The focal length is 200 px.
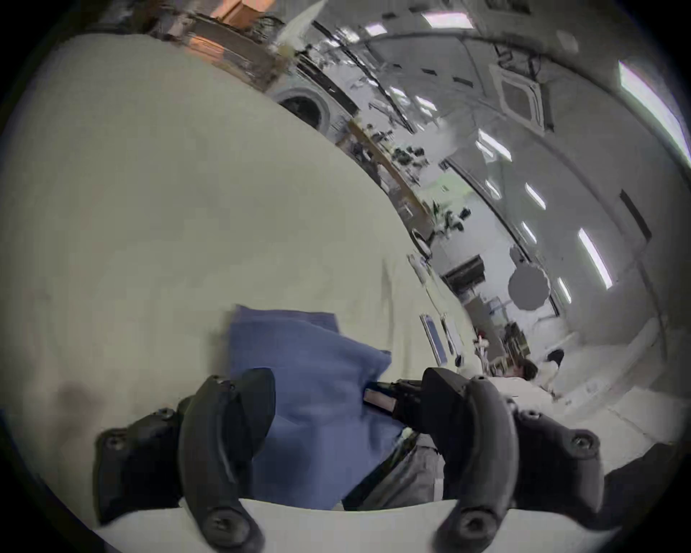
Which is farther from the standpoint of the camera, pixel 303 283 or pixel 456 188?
pixel 456 188

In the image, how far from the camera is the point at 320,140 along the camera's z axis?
0.755m

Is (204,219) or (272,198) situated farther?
(272,198)

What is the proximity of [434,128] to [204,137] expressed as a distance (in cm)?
754.2

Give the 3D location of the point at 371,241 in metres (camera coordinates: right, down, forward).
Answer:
(0.068, -0.092, 0.526)

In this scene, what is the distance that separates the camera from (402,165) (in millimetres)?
3974

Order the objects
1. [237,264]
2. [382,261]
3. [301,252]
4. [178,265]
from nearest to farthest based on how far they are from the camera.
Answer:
[178,265]
[237,264]
[301,252]
[382,261]

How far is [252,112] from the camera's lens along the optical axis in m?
0.394

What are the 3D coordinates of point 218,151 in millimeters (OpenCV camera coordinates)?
(-188, -186, 228)

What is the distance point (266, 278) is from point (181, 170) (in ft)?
0.546

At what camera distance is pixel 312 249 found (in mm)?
298

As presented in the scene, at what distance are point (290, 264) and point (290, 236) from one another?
5.0 centimetres

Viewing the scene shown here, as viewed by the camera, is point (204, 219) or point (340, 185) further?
point (340, 185)

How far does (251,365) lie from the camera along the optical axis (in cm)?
13.7

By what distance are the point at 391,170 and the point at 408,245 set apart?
1141mm

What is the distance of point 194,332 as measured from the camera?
118mm

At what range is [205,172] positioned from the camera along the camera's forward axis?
0.193 meters

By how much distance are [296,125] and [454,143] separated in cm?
732.3

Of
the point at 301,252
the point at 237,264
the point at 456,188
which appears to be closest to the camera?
the point at 237,264

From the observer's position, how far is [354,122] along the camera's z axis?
4.044 feet

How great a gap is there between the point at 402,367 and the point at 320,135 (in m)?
1.011

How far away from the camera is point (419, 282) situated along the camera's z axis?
70.8 centimetres

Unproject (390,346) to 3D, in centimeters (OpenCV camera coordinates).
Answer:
(7.7, 11.9, 33.5)
